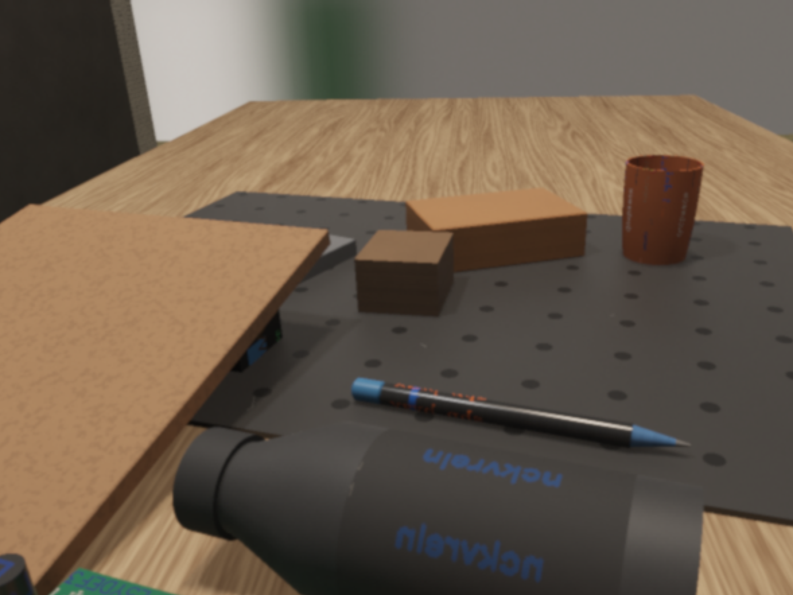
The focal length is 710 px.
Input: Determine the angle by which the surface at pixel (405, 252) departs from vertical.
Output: roughly 90 deg
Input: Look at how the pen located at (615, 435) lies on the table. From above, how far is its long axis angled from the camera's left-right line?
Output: roughly 23 deg
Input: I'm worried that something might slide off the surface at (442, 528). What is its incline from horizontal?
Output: roughly 46 deg
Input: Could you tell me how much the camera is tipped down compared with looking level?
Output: roughly 23 deg
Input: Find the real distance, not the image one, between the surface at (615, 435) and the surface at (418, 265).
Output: roughly 5.5 inches
